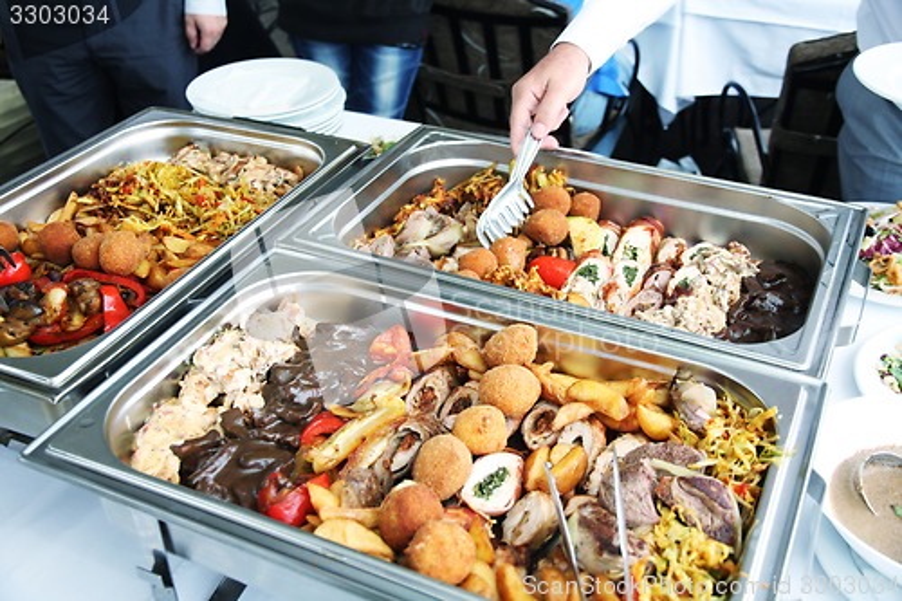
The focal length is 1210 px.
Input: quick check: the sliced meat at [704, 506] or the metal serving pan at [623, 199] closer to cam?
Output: the sliced meat
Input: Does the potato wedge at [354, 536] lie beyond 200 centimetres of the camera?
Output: no
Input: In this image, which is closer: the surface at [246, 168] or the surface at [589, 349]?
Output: the surface at [589, 349]
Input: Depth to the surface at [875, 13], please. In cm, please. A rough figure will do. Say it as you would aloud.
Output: one hundred fifty-one centimetres
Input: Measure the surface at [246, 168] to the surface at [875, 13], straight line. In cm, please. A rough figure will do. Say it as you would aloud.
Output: eighty centimetres
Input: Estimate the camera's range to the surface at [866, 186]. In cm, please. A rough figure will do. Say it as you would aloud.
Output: one hundred forty-nine centimetres
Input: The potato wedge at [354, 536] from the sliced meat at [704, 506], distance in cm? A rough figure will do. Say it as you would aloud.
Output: twenty-seven centimetres
